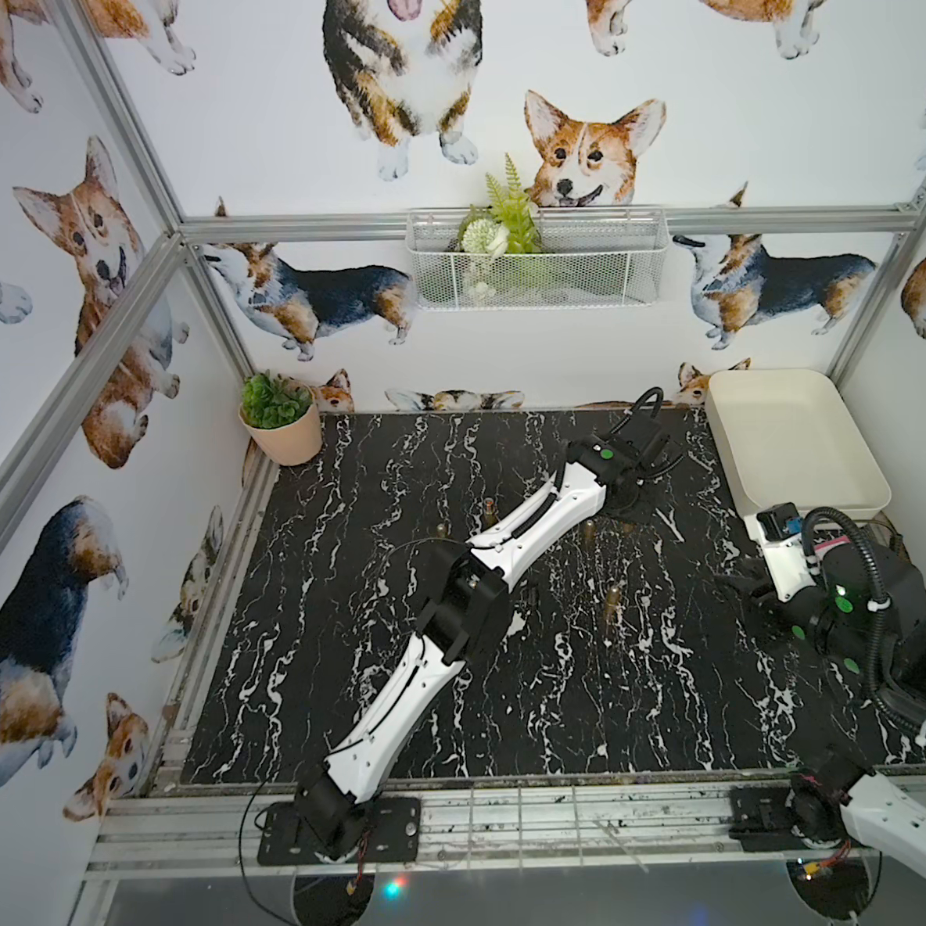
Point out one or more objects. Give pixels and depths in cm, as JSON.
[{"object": "white wire basket", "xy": [513, 257], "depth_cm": 85.7}, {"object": "green fern with white flower", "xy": [511, 225], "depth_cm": 83.2}, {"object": "potted green plant", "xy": [280, 410], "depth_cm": 105.4}]
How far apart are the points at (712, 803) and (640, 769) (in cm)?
10.0
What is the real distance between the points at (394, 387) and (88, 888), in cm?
89.6
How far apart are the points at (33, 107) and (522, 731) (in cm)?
98.9
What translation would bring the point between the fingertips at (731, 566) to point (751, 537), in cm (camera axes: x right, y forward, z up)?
-0.9, -8.3, 4.5
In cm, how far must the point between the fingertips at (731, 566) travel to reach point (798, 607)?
12.1
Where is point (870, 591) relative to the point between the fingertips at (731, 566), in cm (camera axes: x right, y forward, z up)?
3.6, -21.6, 1.8
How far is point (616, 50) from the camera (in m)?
0.785
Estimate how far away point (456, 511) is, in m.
1.085
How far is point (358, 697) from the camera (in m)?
0.866
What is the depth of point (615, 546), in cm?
102.6
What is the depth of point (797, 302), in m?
1.096
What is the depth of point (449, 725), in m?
0.837
